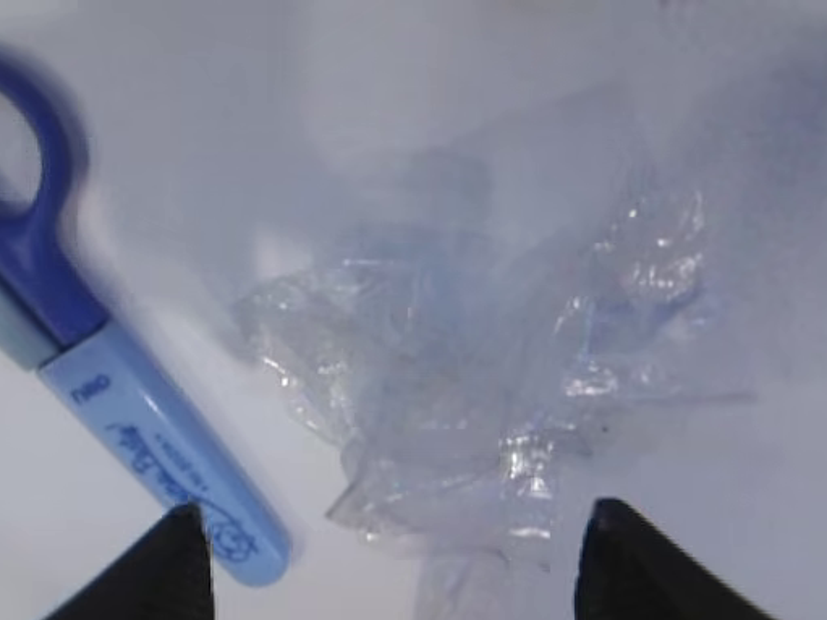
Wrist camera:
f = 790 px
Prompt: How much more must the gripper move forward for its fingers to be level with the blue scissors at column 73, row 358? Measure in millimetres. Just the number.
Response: 43

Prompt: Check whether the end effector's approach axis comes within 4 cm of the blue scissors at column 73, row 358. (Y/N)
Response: N

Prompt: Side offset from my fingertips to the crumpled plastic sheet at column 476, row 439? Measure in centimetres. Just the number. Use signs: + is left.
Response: -2.0

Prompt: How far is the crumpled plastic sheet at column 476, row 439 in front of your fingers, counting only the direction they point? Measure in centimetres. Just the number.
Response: 4.9

